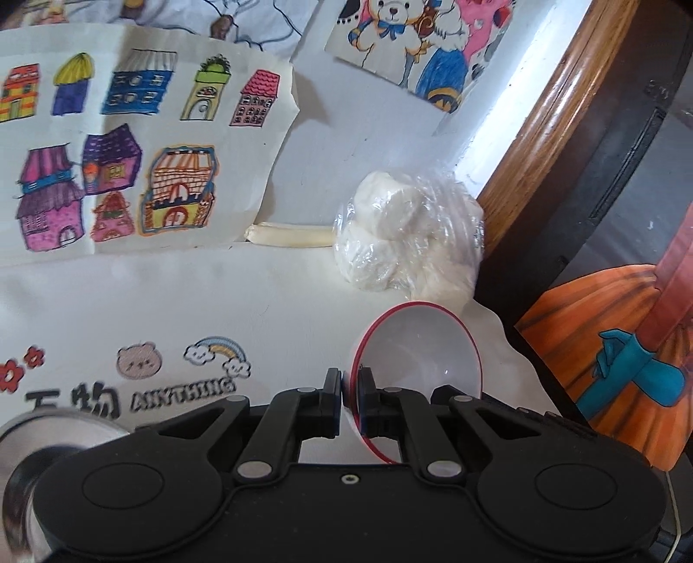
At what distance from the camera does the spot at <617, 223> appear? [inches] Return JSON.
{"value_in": 19.2}

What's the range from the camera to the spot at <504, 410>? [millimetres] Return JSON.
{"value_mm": 84}

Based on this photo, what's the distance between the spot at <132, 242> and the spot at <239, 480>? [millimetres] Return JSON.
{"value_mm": 331}

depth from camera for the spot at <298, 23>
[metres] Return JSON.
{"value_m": 0.218}

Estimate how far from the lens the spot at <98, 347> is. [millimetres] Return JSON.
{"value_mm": 208}

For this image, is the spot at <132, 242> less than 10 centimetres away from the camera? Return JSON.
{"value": false}

